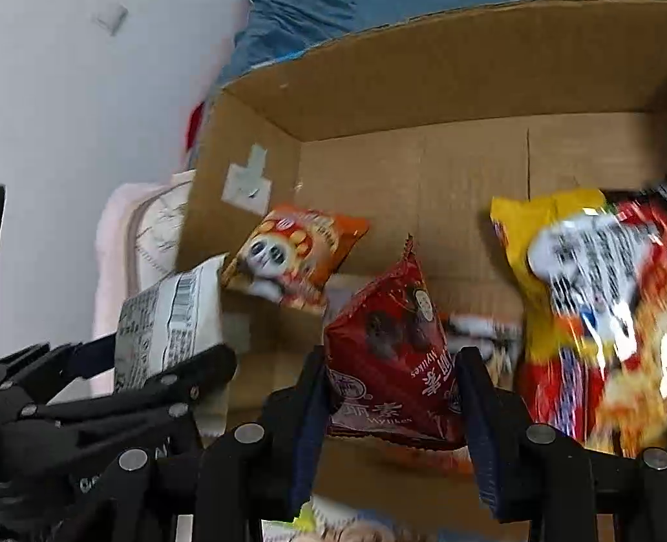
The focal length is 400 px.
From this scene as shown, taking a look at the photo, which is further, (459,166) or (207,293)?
(459,166)

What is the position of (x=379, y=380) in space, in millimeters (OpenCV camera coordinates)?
(12, 29, 103)

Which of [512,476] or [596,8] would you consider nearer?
[512,476]

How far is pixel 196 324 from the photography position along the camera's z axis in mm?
191

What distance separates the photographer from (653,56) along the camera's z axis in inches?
5.69

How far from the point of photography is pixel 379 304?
110mm

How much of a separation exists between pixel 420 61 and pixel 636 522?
243 millimetres

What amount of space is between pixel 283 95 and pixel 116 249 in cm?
28.4

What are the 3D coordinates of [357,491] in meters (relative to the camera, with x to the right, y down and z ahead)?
(0.009, 0.109, 0.177)

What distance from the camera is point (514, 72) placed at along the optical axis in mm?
201

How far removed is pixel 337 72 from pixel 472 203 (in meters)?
0.128

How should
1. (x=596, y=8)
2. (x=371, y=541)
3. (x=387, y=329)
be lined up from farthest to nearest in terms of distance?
(x=371, y=541) > (x=596, y=8) > (x=387, y=329)

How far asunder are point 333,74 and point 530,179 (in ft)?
0.487

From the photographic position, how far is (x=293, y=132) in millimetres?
333

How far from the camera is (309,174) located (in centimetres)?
34.4

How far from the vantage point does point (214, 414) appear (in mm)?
192

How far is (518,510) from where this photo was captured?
0.061 metres

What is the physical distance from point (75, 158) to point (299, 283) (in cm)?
71.0

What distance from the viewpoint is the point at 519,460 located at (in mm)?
69

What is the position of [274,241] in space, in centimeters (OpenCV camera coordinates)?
(-4.1, -2.0, 27.5)

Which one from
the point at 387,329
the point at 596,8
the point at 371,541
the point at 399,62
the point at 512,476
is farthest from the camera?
the point at 371,541

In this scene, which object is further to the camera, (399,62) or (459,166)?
(459,166)

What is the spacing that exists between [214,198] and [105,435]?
0.209 metres
